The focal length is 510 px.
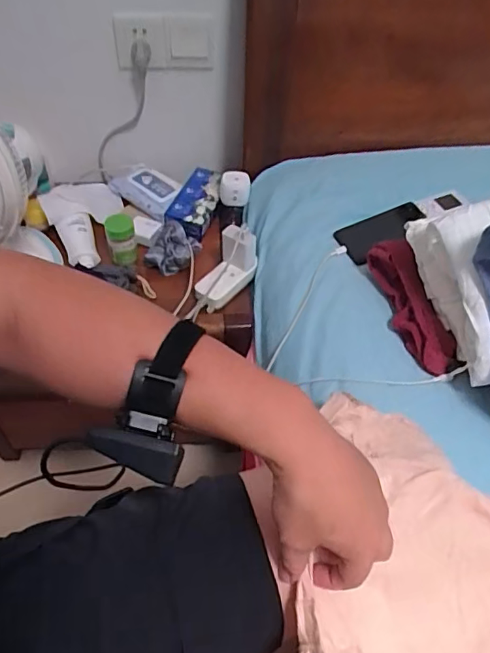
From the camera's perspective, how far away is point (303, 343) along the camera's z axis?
72.6 centimetres

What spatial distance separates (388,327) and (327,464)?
0.402 m

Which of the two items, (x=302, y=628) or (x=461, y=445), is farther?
(x=461, y=445)

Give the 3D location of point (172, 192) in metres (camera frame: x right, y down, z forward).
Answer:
(-0.135, -0.249, 0.948)

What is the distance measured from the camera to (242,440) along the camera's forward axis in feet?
1.162

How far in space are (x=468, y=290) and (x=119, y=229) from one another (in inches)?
21.77

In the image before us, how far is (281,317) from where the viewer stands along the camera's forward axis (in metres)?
0.774

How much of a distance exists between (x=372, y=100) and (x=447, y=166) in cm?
17.7

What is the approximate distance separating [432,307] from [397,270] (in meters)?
0.072

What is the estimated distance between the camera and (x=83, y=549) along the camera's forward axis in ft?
1.389

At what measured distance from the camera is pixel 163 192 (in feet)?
3.130

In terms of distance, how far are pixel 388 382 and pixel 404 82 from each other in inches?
21.12

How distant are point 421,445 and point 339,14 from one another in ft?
2.236

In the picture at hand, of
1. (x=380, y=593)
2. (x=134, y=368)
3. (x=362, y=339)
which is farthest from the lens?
(x=362, y=339)

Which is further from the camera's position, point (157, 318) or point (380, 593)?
point (380, 593)

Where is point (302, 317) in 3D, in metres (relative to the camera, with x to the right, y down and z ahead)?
(0.084, -0.014, 0.755)

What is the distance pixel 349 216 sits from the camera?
0.843 metres

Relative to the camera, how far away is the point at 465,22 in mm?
848

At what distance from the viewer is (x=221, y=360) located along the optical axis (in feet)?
1.211

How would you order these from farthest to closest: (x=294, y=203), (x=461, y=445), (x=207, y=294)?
(x=294, y=203) → (x=207, y=294) → (x=461, y=445)

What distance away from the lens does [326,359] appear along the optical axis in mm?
694

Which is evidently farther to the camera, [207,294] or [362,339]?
[207,294]

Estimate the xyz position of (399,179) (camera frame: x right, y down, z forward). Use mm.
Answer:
(268, -255, 887)
